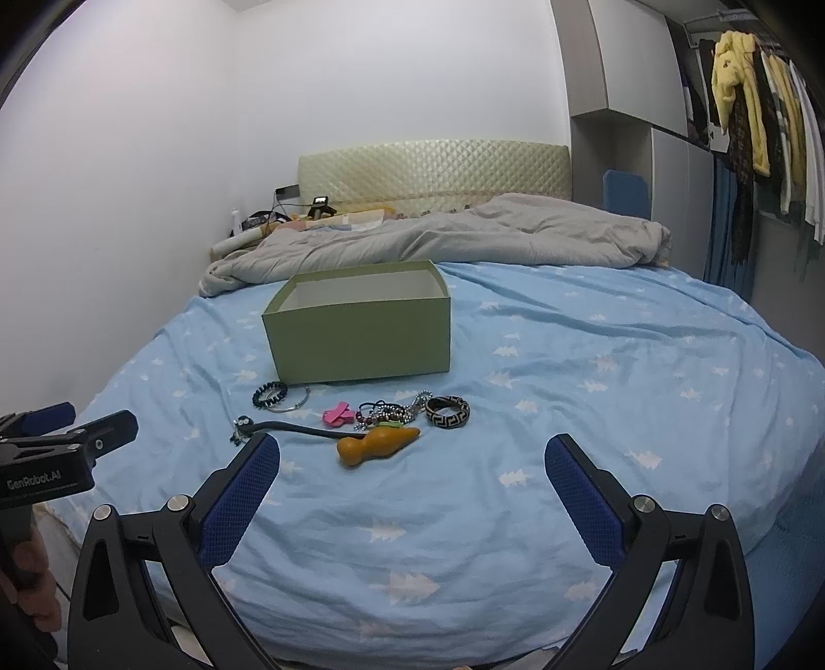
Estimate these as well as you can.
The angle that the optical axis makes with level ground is 27 deg.
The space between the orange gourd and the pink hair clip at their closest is 50 millimeters.
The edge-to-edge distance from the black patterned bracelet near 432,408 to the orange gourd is 21 millimeters.
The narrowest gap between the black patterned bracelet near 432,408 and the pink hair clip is 80 millimeters.
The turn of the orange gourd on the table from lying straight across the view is 26 deg.
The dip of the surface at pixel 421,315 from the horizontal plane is 88 deg.
